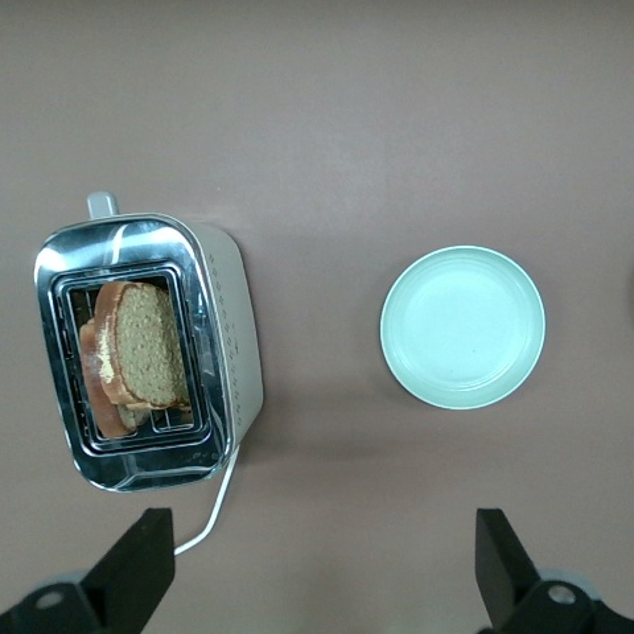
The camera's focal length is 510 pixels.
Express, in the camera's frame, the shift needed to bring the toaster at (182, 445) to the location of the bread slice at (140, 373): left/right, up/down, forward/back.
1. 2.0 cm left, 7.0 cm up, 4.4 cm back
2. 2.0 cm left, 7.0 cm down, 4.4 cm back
1.

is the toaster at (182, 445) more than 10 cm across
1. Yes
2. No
1.

